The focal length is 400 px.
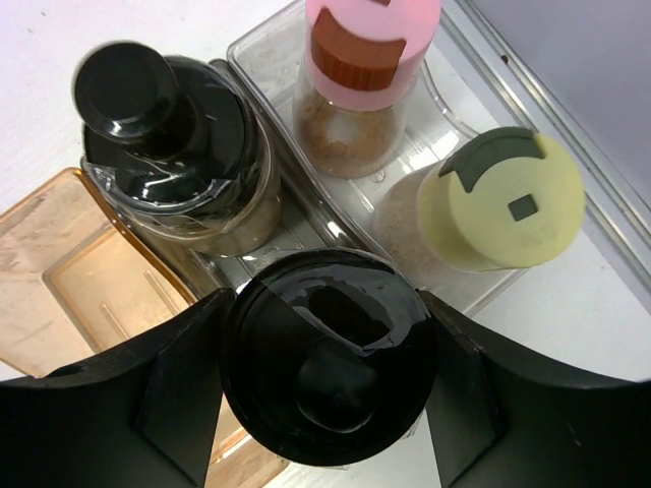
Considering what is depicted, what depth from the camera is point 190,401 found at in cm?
10.1

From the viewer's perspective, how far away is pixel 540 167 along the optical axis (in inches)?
5.04

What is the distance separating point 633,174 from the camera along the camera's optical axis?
0.921 ft

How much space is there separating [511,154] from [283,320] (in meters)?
0.089

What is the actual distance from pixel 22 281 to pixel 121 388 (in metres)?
0.201

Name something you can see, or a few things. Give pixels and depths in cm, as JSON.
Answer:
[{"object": "compartment tray", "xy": [71, 264], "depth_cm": 23.2}, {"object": "black-capped bottle", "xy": [326, 347], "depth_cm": 10.7}]

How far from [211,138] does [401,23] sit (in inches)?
2.90

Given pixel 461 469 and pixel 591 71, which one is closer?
pixel 461 469

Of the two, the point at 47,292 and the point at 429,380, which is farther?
the point at 47,292

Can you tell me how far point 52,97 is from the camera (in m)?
0.241

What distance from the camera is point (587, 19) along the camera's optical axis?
0.779 feet

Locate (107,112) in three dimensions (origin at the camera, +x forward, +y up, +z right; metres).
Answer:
(0.094, 0.031, -0.051)

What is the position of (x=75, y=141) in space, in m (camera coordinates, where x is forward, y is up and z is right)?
(0.239, 0.061, -0.148)

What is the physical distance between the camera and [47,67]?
0.243 m

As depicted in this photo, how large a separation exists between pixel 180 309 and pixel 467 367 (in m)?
0.185

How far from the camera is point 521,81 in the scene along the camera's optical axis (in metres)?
0.298

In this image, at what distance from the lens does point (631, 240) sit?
0.881 feet

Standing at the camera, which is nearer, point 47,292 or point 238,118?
point 238,118
